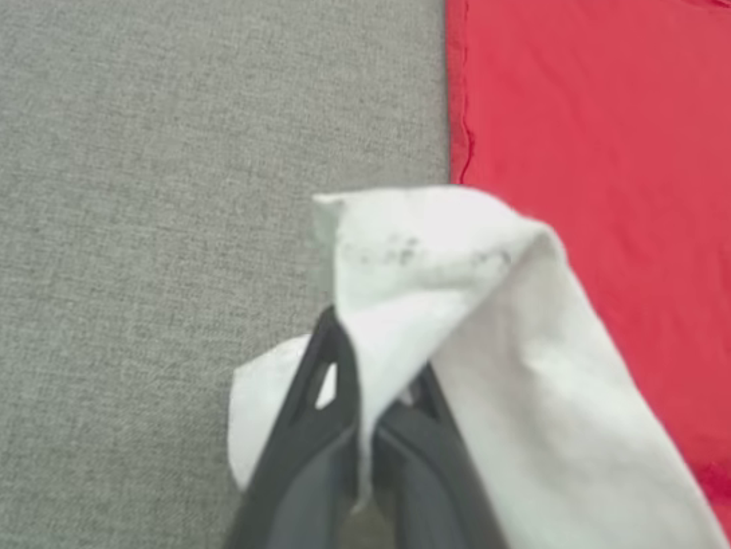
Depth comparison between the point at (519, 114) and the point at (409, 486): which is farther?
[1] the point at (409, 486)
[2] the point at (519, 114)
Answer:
[2]
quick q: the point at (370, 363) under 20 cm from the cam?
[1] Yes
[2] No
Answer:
[1]
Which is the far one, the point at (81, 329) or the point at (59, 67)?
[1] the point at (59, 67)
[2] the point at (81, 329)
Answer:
[1]
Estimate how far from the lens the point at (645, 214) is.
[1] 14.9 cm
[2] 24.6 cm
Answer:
[2]
